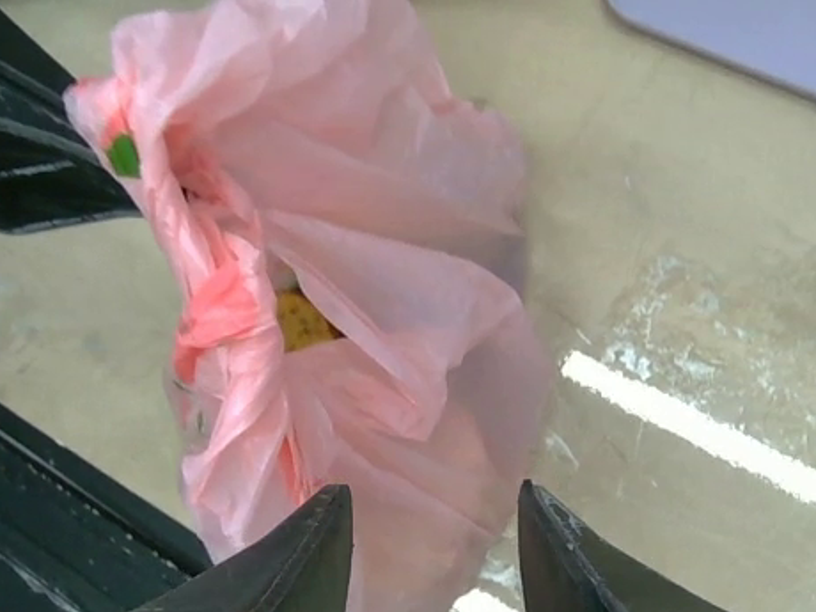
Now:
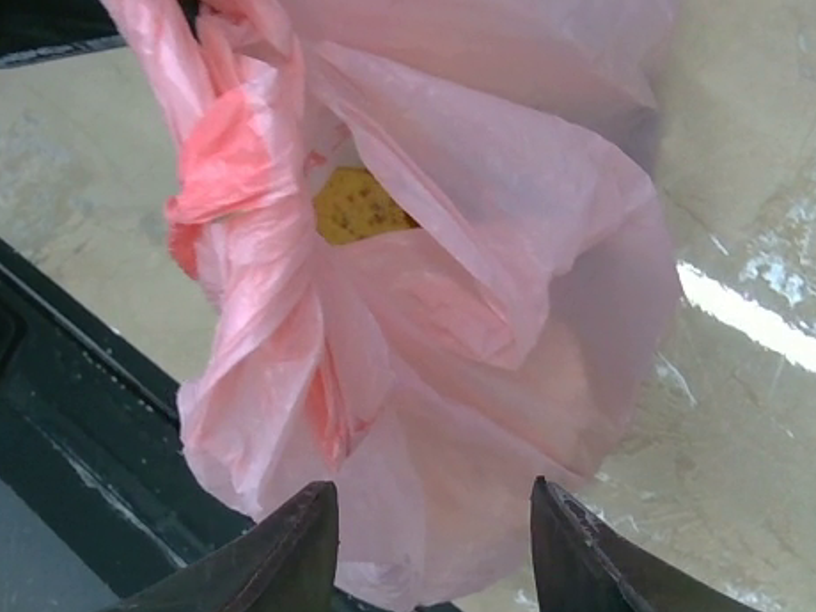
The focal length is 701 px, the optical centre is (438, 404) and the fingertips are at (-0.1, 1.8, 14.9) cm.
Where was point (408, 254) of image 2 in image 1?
[337, 358]
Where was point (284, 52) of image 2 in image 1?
[247, 220]
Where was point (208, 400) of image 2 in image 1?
[212, 465]
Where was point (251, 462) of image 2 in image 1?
[235, 511]
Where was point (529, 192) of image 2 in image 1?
[426, 307]
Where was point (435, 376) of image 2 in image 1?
[367, 454]
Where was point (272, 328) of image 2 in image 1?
[258, 414]
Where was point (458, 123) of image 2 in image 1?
[373, 265]
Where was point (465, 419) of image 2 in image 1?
[390, 483]
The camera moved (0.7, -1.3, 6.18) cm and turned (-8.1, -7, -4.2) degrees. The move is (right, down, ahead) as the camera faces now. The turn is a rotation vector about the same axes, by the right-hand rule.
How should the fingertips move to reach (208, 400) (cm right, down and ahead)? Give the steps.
Match in image 1: (212, 465)
Lens distortion: small
Corrected for the turn = (212, 465) rotated by (8.1, 7, 4.2) degrees = (303, 352)
Disparity in x = 303 - 208 = 95 px
Pixels from centre = 303 - 438 = -135 px
Depth = (focal length · move right - pixels from centre · move ahead) / disparity = (701 · 0.7 - (-135) · 6.18) / 95 = (490.7 - (-834.3)) / 95 = 1325 / 95 = 13.9 cm
Right of the camera = (x - centre x) · depth / focal length = (208 - 438) · 13.9 / 701 = -4.6 cm
Down from the camera = (y - centre y) · depth / focal length = (400 - 404) · 13.9 / 701 = -0.1 cm
From the fingertips = (right, down, depth) - fingertips = (-4.6, -0.1, 13.9) - (-0.1, 1.8, 14.9) = (-4.5, -1.9, -1.0) cm
Between the fingers? no
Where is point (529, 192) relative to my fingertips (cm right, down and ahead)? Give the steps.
Match in image 1: (426, 307)
Lens distortion: small, but the shift is too small to rely on once the turn is undone
Estimated depth ≈ 19.4 cm
Right of the camera = (x - centre x) · depth / focal length = (529 - 438) · 19.4 / 701 = 2.5 cm
Down from the camera = (y - centre y) · depth / focal length = (192 - 404) · 19.4 / 701 = -5.9 cm
From the fingertips = (right, down, depth) - fingertips = (2.5, -5.9, 19.4) - (-0.1, 1.8, 14.9) = (2.6, -7.7, 4.5) cm
Between the fingers? no
